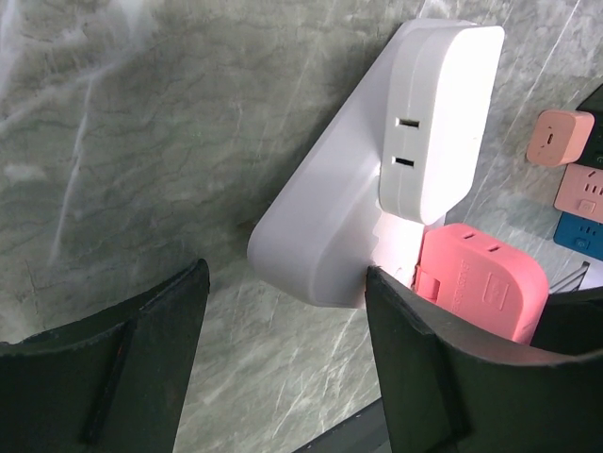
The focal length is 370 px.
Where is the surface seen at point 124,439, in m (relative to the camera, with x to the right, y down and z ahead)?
(-0.039, 0.047, 0.082)

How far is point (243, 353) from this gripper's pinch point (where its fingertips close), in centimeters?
6.6

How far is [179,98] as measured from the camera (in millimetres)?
122

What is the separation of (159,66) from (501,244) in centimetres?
15.0

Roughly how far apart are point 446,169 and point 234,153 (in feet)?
0.253

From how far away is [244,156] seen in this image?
5.72 inches

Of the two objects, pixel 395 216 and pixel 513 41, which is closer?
pixel 395 216

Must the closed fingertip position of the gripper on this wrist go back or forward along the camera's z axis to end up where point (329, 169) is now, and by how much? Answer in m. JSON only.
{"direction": "back", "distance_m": 0.019}

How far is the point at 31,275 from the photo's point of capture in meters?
0.115

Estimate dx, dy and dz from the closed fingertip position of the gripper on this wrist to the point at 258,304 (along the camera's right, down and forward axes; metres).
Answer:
(-0.015, 0.020, 0.034)

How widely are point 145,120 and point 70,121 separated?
2.1 cm

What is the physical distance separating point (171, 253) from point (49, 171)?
50 mm

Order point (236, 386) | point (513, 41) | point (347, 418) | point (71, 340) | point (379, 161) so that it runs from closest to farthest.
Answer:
point (71, 340), point (379, 161), point (236, 386), point (513, 41), point (347, 418)

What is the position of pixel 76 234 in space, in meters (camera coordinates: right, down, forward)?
(-0.073, 0.002, 0.119)

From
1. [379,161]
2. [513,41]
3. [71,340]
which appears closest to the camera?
[71,340]

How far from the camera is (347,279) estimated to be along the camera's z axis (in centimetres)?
13.7

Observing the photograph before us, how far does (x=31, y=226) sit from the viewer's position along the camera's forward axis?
11.0 centimetres

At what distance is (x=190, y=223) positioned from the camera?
5.60 inches

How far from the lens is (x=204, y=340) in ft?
0.559

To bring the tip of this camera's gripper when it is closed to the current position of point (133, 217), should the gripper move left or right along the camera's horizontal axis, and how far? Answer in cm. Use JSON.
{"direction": "left", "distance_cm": 5.2}

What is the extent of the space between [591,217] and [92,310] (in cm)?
44.7

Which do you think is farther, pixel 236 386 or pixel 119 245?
pixel 236 386

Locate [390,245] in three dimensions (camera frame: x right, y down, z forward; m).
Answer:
(0.037, 0.007, 0.153)

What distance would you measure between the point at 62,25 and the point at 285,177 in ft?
0.301

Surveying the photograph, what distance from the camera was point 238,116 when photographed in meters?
0.137

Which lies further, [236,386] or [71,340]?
[236,386]

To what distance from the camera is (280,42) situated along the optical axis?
13.5 cm
